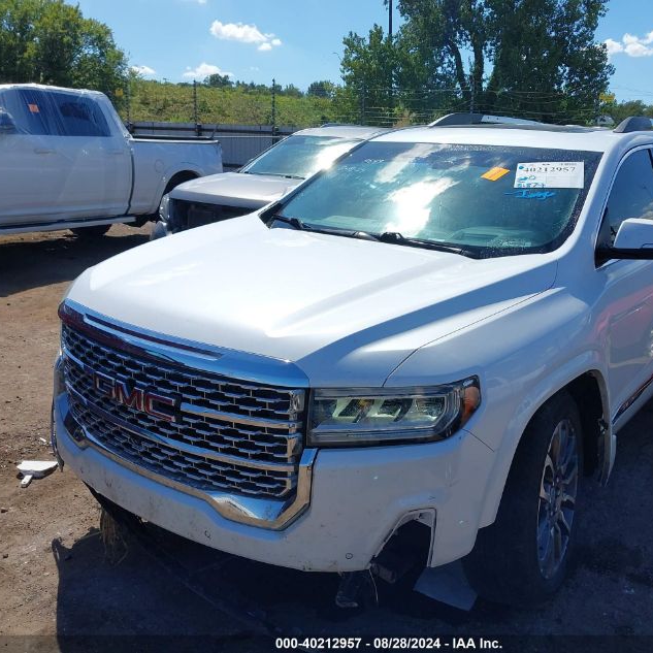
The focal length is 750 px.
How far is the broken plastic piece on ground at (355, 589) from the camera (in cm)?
249.6
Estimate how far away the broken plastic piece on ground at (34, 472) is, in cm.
400.8
